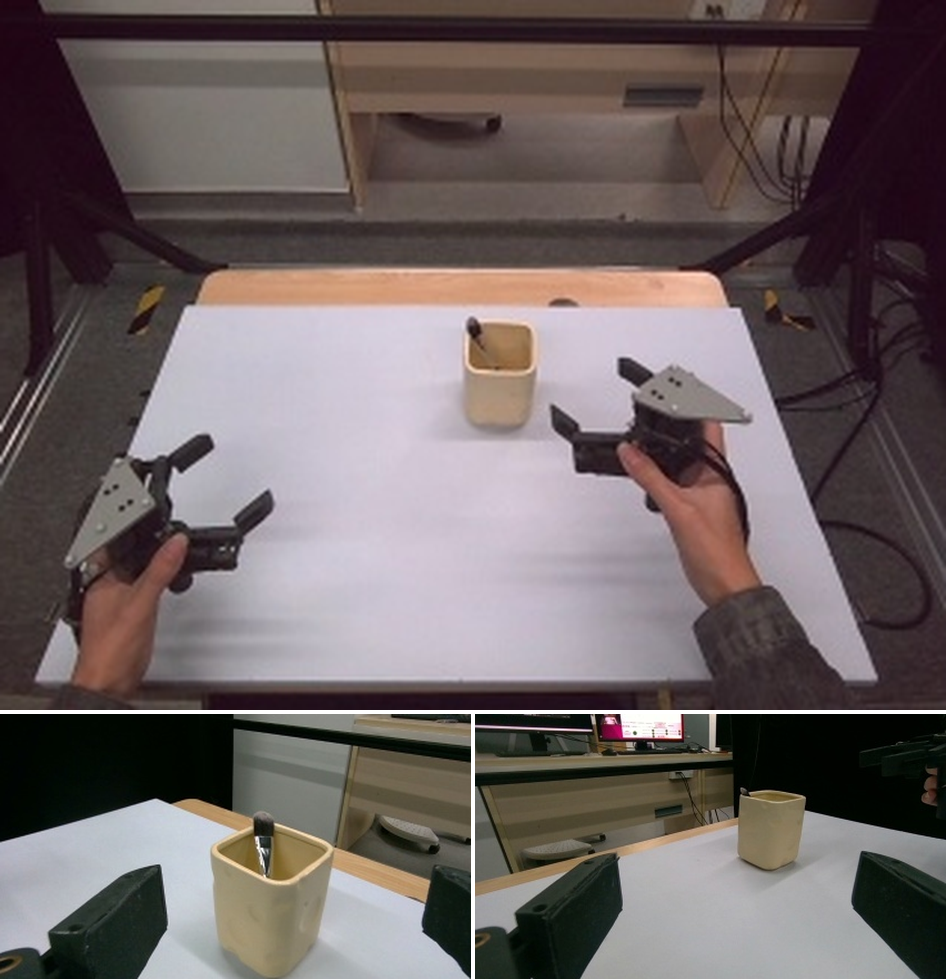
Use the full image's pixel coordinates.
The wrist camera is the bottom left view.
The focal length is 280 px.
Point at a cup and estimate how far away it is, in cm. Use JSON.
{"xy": [270, 897], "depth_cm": 19.2}
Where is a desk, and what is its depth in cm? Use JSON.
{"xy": [440, 774], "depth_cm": 116.1}
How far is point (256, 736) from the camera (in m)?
1.621
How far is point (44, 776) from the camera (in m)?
0.919
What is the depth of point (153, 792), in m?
1.279
